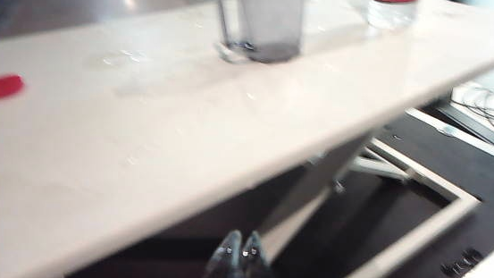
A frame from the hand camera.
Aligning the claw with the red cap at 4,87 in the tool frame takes 271mm left and 118mm down.
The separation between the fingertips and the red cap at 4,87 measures 412mm.
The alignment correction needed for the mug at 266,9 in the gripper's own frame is 11mm left and 57mm down.
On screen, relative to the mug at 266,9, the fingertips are lower.
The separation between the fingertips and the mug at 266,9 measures 355mm.
